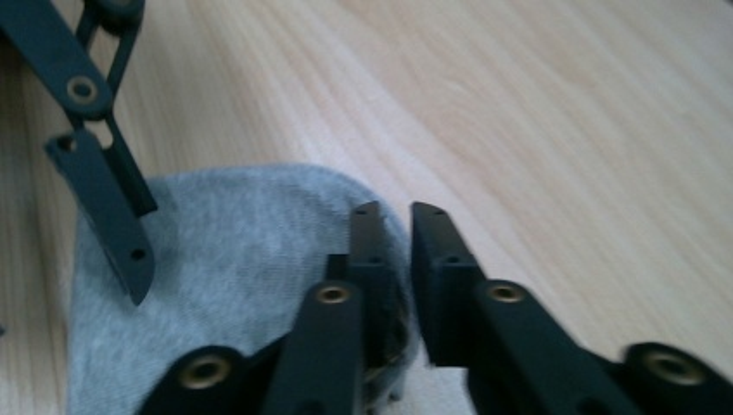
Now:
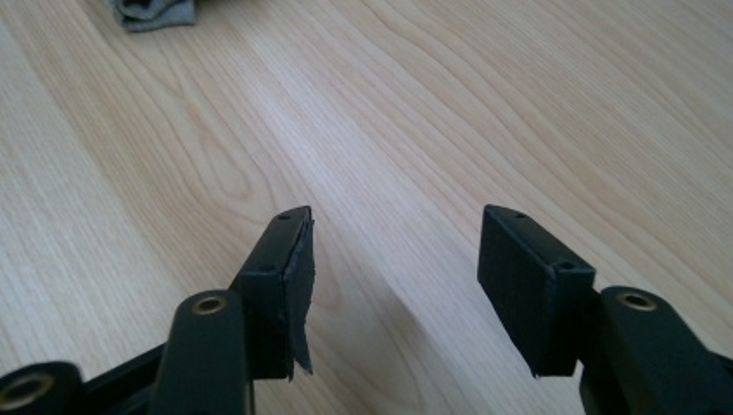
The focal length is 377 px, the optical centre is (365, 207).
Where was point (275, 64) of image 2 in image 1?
out of view
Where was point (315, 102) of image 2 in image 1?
out of view
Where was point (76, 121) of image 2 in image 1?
out of view
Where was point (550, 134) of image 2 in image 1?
out of view
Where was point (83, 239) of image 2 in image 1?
out of view
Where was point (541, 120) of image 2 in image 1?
out of view
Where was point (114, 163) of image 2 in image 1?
out of view
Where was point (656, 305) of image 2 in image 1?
on the gripper
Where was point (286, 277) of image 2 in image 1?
on the gripper
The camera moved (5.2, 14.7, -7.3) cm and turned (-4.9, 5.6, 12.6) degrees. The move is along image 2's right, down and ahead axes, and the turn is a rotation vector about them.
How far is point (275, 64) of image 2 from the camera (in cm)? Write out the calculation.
Match in image 1: out of view, so can't triangulate
Estimated depth ≈ 16.6 cm
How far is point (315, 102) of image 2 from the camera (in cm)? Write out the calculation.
Match in image 1: out of view, so can't triangulate
Estimated depth ≈ 16.0 cm
